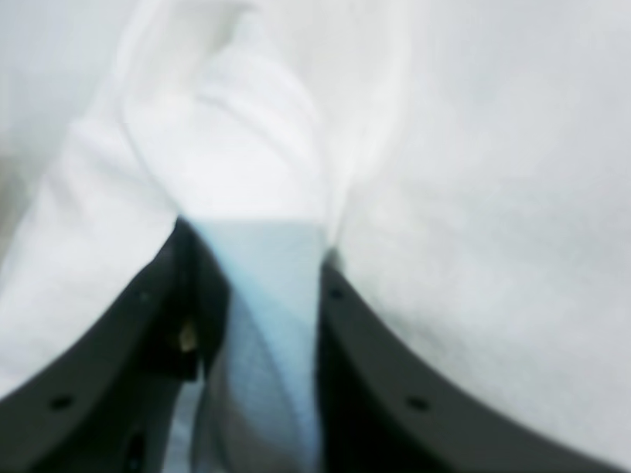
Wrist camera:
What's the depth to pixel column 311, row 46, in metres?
Around 0.119 m.
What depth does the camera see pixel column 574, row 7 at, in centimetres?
Depth: 11.7 cm.
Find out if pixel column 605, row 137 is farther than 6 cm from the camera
Yes.
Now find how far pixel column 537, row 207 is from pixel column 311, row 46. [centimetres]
Straight line: 7.4 cm.
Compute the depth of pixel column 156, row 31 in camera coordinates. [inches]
That's 4.7 in.
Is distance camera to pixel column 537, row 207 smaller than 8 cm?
No.
